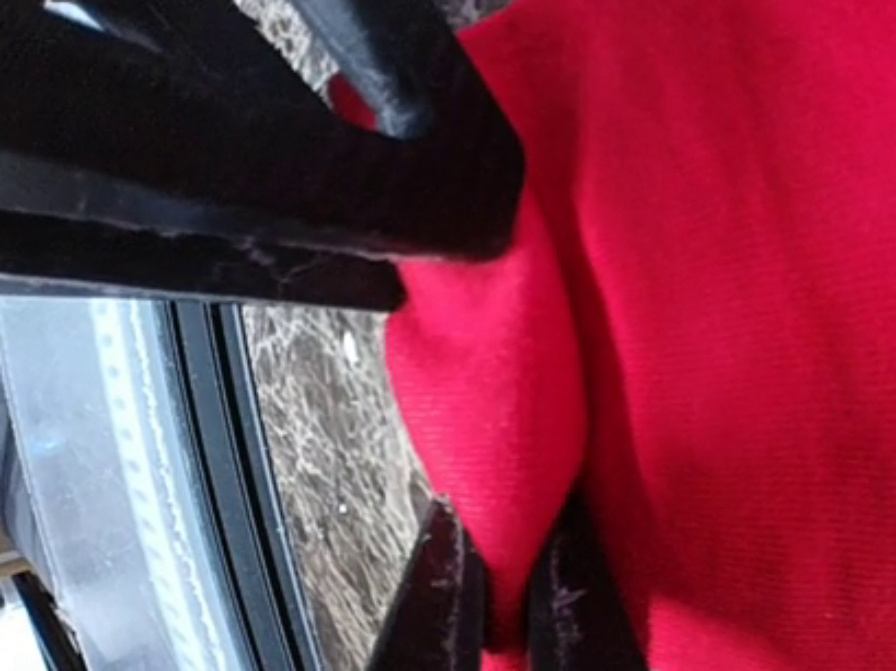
You're trying to reach the sock near (872,266). Move left or right? right
